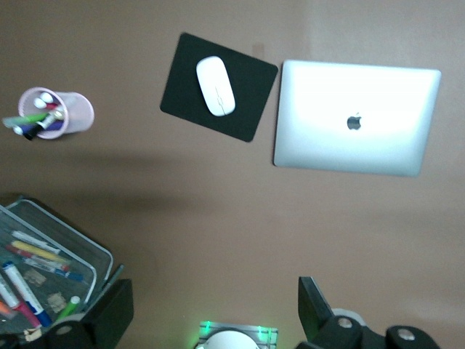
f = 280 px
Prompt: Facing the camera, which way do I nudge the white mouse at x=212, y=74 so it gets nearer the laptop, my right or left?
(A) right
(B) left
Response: B

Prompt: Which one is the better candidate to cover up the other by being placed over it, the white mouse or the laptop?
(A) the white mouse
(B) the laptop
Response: B

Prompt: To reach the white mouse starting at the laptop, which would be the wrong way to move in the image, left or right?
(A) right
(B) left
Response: A

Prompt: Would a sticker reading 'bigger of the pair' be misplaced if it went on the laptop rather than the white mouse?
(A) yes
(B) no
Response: B

